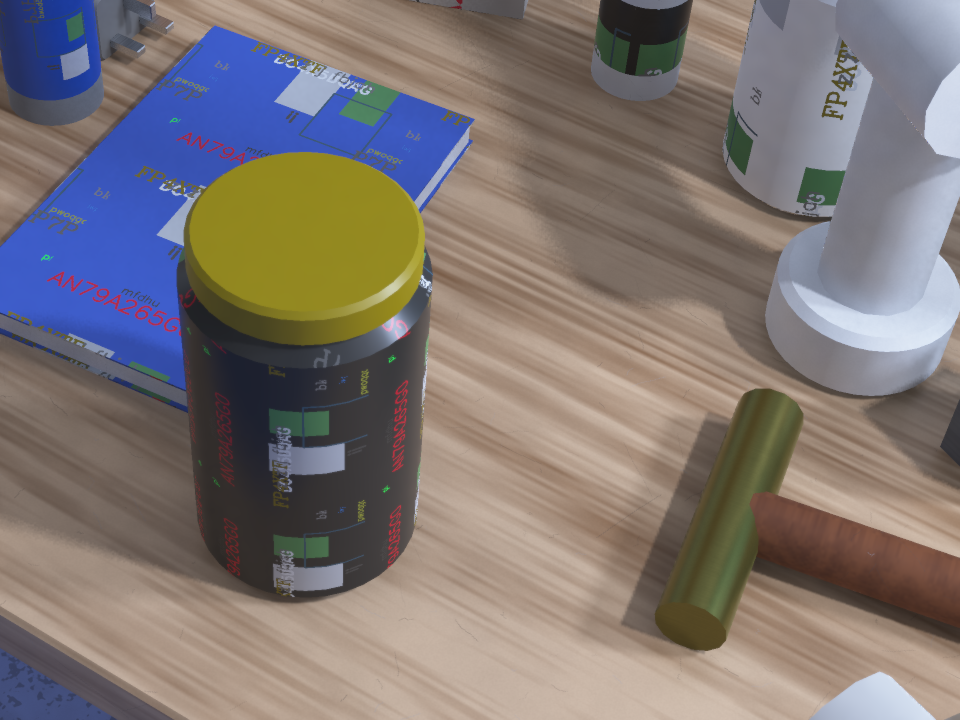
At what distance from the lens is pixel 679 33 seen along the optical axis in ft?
2.701

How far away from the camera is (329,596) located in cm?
64.5

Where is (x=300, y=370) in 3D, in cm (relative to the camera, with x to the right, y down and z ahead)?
(-5.5, 0.3, 54.5)

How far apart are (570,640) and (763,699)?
0.235 ft

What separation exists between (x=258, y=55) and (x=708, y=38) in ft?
0.739

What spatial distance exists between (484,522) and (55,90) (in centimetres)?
29.0

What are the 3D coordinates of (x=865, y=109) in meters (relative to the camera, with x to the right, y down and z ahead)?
(0.144, -0.094, 0.660)

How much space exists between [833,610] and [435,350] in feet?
0.633

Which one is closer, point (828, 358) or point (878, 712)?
point (878, 712)

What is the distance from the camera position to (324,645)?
0.631 m

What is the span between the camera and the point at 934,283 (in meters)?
0.725

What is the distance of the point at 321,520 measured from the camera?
1.981 feet

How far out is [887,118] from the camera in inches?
25.44

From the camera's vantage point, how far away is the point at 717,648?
641 millimetres

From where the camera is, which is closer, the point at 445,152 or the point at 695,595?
the point at 695,595

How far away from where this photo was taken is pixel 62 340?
707 millimetres

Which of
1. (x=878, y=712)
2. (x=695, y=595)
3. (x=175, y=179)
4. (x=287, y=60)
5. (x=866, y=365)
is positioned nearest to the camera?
(x=878, y=712)

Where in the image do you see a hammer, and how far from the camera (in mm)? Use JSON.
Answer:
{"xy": [785, 537], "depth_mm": 650}
